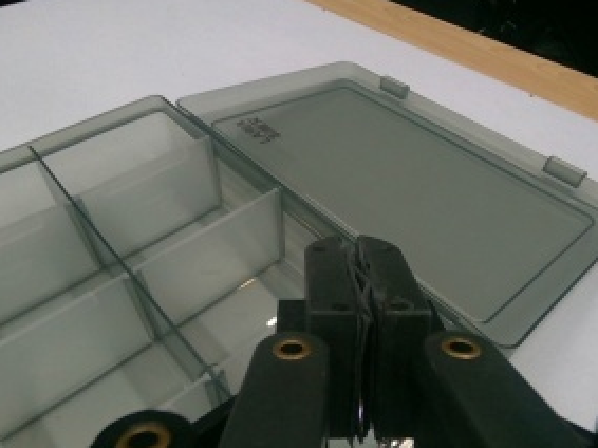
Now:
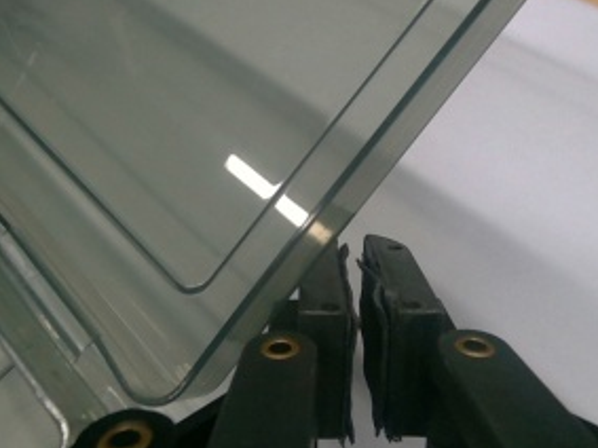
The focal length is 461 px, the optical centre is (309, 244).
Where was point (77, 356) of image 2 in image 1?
hidden
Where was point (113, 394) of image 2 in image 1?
hidden
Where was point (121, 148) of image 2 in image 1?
[357, 211]
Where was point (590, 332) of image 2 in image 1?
out of view
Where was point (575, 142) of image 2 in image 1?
out of view
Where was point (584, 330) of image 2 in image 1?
out of view
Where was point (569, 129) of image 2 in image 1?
out of view
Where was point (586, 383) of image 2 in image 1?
out of view
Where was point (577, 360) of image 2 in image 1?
out of view
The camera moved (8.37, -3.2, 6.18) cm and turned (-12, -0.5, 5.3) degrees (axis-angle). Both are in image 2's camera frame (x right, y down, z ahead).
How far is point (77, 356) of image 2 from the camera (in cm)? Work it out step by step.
Match in image 1: hidden, so can't triangulate
Estimated depth: about 10.1 cm
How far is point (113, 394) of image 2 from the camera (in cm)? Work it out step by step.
Match in image 1: hidden, so can't triangulate
Estimated depth: about 9.6 cm
